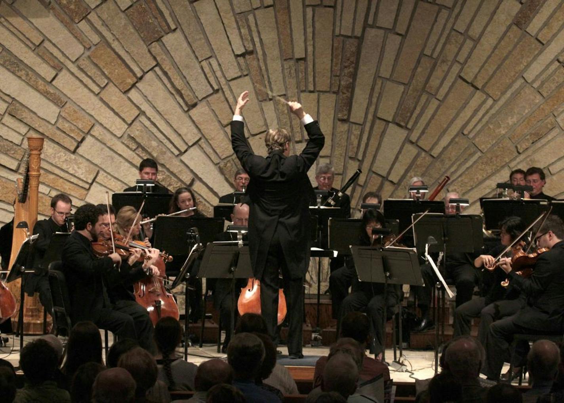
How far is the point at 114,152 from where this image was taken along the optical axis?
16.9m

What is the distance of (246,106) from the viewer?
57.0 feet

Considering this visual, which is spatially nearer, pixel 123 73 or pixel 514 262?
pixel 514 262

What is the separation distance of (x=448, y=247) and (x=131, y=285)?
2192mm

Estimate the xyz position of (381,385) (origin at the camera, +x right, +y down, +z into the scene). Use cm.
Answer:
(42, 79, 799)

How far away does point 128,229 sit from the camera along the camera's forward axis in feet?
40.2

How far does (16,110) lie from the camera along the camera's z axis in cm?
1655

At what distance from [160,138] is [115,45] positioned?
95 centimetres

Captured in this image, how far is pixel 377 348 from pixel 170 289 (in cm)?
142

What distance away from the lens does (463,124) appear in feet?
56.3

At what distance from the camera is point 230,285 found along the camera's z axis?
13273mm

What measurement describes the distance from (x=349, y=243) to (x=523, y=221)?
4.32ft

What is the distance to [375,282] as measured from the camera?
12.5 metres

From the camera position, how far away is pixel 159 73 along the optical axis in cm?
1705

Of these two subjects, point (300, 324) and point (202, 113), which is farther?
point (202, 113)

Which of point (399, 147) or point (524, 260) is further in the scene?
point (399, 147)

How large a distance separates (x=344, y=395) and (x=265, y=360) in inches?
29.6

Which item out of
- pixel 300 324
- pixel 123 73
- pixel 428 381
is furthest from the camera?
pixel 123 73

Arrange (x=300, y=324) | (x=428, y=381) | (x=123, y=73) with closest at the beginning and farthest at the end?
(x=428, y=381), (x=300, y=324), (x=123, y=73)

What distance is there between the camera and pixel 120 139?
55.5 ft

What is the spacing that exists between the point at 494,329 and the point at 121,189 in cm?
631

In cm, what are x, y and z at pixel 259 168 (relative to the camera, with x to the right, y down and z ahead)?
(-13, -19, 1075)

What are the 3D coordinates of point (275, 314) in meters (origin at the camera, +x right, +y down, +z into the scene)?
(-0.04, 0.66, 10.94)
